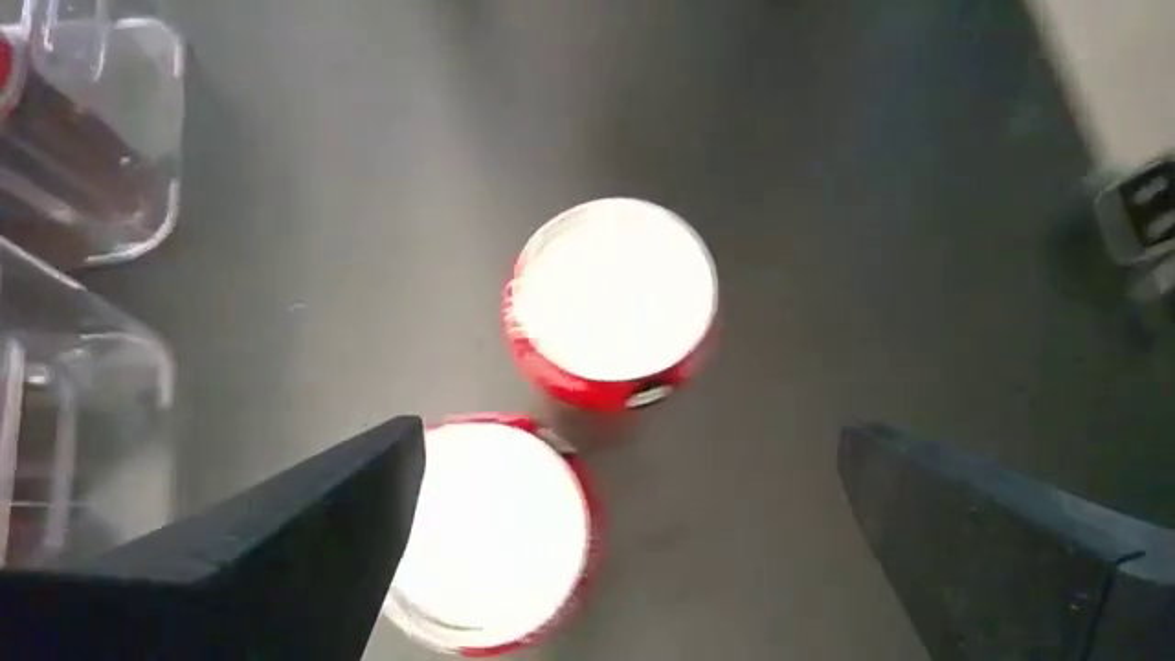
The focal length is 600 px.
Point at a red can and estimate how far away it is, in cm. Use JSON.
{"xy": [610, 300], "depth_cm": 16.8}
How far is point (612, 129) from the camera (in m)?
0.325
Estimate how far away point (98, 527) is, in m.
0.255
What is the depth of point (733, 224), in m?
0.313
